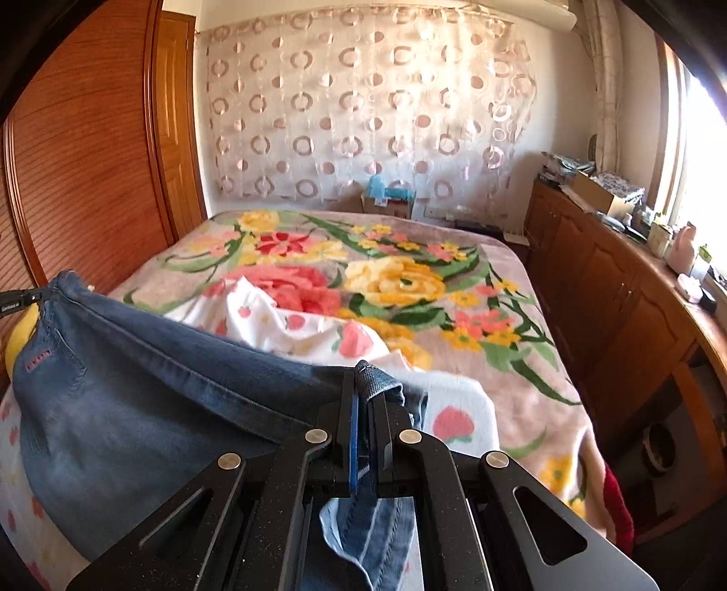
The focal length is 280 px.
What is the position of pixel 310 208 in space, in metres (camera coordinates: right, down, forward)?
(-0.382, -0.749, 1.990)

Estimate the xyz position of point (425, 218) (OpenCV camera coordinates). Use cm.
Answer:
(42.8, -64.1, 188.5)

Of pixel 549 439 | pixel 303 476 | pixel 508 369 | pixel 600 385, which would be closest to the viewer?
pixel 303 476

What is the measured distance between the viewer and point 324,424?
3.47 inches

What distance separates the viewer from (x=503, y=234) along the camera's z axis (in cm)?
169.3

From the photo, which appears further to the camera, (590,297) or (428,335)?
(590,297)

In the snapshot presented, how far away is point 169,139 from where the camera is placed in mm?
1295

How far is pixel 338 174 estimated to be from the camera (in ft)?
5.99

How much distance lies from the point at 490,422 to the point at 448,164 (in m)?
1.90

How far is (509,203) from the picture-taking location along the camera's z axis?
1.76 m

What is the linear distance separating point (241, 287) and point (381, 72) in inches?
65.29

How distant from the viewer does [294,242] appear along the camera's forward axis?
938 mm

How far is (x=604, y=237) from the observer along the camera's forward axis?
888 millimetres

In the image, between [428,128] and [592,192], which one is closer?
[592,192]

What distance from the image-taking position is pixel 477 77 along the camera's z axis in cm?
126.4

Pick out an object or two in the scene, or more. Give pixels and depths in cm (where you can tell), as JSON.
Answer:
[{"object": "cluttered wooden cabinet", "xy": [614, 282]}, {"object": "white strawberry-print sheet", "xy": [282, 328], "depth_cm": 57.1}, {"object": "pants", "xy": [136, 387]}]

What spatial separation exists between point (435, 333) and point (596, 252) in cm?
100.1

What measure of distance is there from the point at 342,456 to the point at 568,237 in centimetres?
159.8
